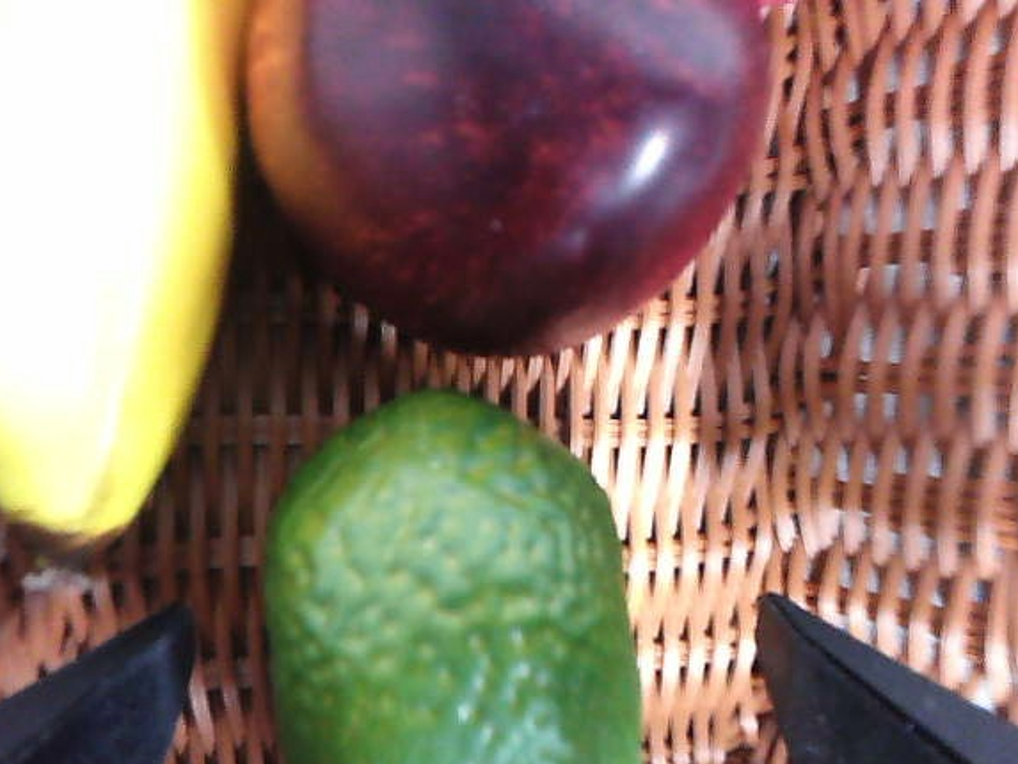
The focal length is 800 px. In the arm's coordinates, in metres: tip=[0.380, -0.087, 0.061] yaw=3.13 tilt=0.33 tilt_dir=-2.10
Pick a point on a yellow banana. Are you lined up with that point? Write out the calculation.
Yellow banana: pixel (66, 249)
Going straight down, the gripper lands at: (485, 620)
Gap right in the picture ≈ -0.053 m
Gap up in the picture ≈ 0.052 m
Picture right, in the arm's axes = (cos(yaw), sin(yaw)) = (cos(3.13), sin(3.13)) = (-1.000, 0.012)
Picture up, in the arm's axes = (-sin(yaw), cos(yaw)) = (-0.012, -1.000)
Move = gap right × picture right + gap up × picture up = -0.053 × (-1.000, 0.012) + 0.052 × (-0.012, -1.000) = (0.052, -0.053) m
Goal = tip + move = (0.380, -0.087) + (0.052, -0.053) = (0.432, -0.140) m
Length of the move = √(0.052² + (-0.053)²) = 0.074 m
Lined up (within 0.02 m)? 0.074 ≥ 0.02, so no
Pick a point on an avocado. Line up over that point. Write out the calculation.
Avocado: pixel (450, 535)
Going straight down, the gripper lands at: (485, 620)
Gap right in the picture ≈ -0.008 m
Gap up in the picture ≈ 0.018 m
Picture right, in the arm's axes = (cos(yaw), sin(yaw)) = (cos(3.13), sin(3.13)) = (-1.000, 0.012)
Picture up, in the arm's axes = (-sin(yaw), cos(yaw)) = (-0.012, -1.000)
Move = gap right × picture right + gap up × picture up = -0.008 × (-1.000, 0.012) + 0.018 × (-0.012, -1.000) = (0.008, -0.018) m
Goal = tip + move = (0.380, -0.087) + (0.008, -0.018) = (0.388, -0.105) m
Length of the move = √(0.008² + (-0.018)²) = 0.01970 m
Already lined up (within 0.02 m)? 0.01970 < 0.02, so yes
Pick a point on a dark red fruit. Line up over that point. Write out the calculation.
Dark red fruit: pixel (501, 160)
Going straight down, the gripper lands at: (485, 620)
Gap right in the picture ≈ -0.003 m
Gap up in the picture ≈ 0.060 m
Picture right, in the arm's axes = (cos(yaw), sin(yaw)) = (cos(3.13), sin(3.13)) = (-1.000, 0.012)
Picture up, in the arm's axes = (-sin(yaw), cos(yaw)) = (-0.012, -1.000)
Move = gap right × picture right + gap up × picture up = -0.003 × (-1.000, 0.012) + 0.060 × (-0.012, -1.000) = (0.002, -0.060) m
Goal = tip + move = (0.380, -0.087) + (0.002, -0.060) = (0.382, -0.147) m
Length of the move = √(0.002² + (-0.060)²) = 0.060 m
Already lined up (within 0.02 m)? 0.060 ≥ 0.02, so no
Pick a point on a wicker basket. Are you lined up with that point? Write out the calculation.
Wicker basket: pixel (821, 356)
Going straight down, the gripper lands at: (485, 620)
Gap right in the picture ≈ 0.067 m
Gap up in the picture ≈ 0.040 m
Picture right, in the arm's axes = (cos(yaw), sin(yaw)) = (cos(3.13), sin(3.13)) = (-1.000, 0.012)
Picture up, in the arm's axes = (-sin(yaw), cos(yaw)) = (-0.012, -1.000)
Move = gap right × picture right + gap up × picture up = 0.067 × (-1.000, 0.012) + 0.040 × (-0.012, -1.000) = (-0.067, -0.039) m
Goal = tip + move = (0.380, -0.087) + (-0.067, -0.039) = (0.313, -0.126) m
Length of the move = √((-0.067)² + (-0.039)²) = 0.078 m
Lined up (within 0.02 m)? 0.078 ≥ 0.02, so no
